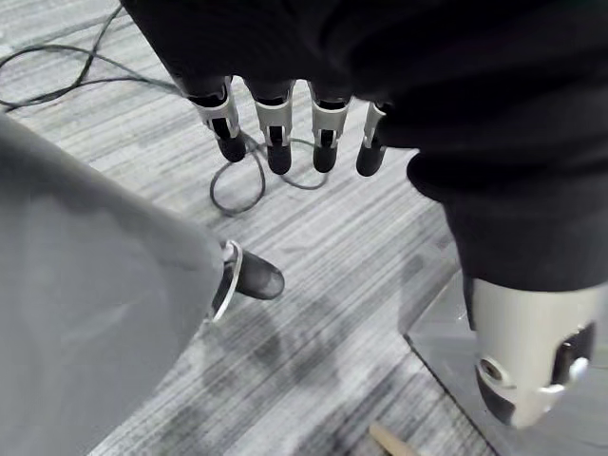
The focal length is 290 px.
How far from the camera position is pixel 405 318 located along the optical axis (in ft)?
1.85

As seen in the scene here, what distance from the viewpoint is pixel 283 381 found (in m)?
0.48

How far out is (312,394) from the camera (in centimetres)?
48.3

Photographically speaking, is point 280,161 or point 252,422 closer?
point 280,161

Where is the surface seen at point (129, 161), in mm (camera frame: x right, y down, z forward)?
(-319, -129, 505)

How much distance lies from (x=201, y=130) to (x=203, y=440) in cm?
53.0

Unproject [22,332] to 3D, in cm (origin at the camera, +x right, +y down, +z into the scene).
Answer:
(-9.0, 3.0, 8.8)

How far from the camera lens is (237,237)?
52.5 centimetres

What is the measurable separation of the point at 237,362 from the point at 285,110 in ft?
1.41

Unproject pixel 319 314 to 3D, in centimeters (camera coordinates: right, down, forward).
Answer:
(1.4, 14.3, 52.2)

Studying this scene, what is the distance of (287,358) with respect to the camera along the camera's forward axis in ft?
1.60

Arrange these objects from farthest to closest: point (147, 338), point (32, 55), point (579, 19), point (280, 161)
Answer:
1. point (32, 55)
2. point (280, 161)
3. point (147, 338)
4. point (579, 19)

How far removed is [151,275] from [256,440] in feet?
1.43

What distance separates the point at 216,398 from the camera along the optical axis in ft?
1.46

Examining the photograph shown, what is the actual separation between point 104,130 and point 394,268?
1.944 ft

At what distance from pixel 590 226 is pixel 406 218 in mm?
610

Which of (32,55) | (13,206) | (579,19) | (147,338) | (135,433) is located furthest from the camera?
(32,55)

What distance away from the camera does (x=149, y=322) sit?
0.13m

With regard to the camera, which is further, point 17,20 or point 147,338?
point 17,20

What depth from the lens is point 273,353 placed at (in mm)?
484

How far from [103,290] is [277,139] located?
11.4cm

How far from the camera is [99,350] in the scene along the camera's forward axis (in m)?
0.11

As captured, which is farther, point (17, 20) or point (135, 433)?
point (17, 20)
